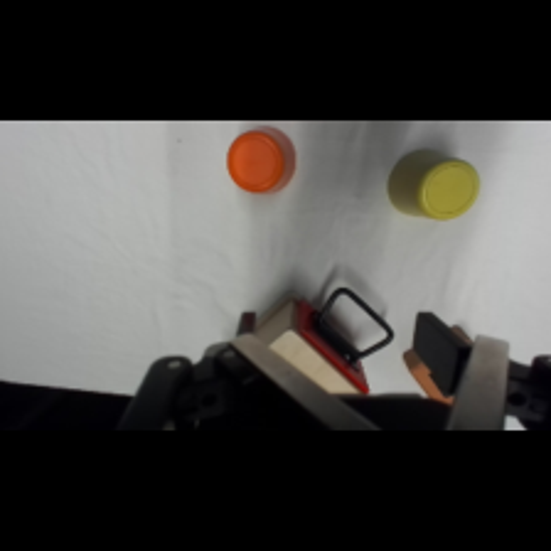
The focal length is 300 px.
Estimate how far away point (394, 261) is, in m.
0.402
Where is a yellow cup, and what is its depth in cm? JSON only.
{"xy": [429, 185], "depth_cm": 29.1}
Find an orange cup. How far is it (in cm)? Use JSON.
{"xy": [261, 158], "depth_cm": 29.6}
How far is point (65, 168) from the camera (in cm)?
39.5
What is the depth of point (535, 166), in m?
0.348
